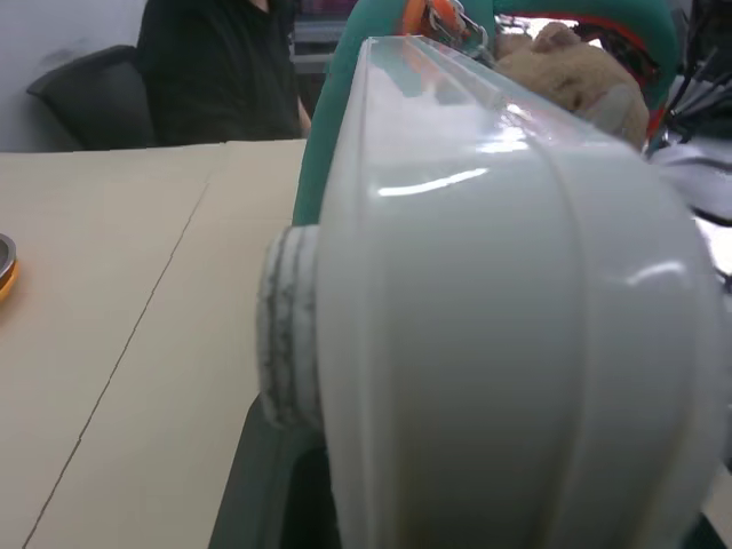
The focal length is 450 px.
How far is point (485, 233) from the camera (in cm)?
4.7
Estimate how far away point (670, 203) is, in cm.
5.0
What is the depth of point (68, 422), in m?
0.32
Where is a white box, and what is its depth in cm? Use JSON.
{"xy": [503, 320], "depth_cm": 4.5}
